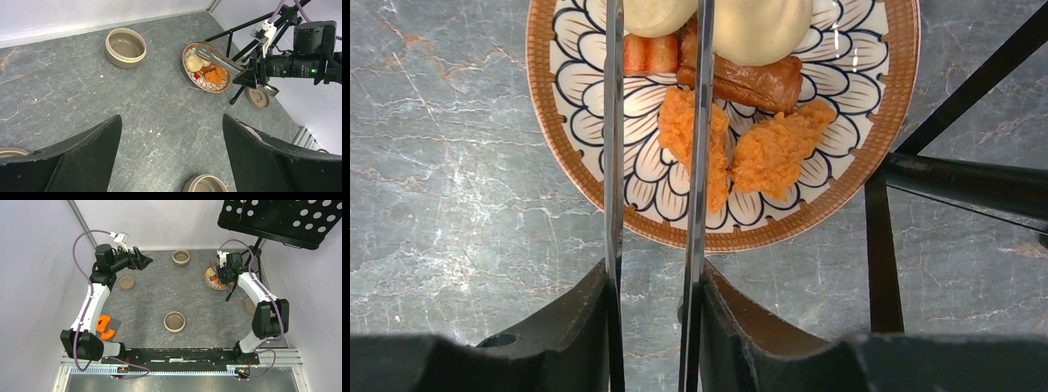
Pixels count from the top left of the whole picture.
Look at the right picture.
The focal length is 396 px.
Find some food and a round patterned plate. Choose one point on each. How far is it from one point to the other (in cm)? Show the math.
Food: at (775, 151), depth ≈ 21.2 cm
Round patterned plate: at (548, 137), depth ≈ 20.8 cm
Offset across the image ≈ 12.1 cm
Depth offset = 21.2 - 20.8 = 0.4 cm
Total distance = √(offset across the image² + depth offset²) = √(12.1² + 0.4²) = 12.1 cm
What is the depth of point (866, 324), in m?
0.288
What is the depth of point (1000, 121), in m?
0.257
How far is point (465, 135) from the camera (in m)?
0.242
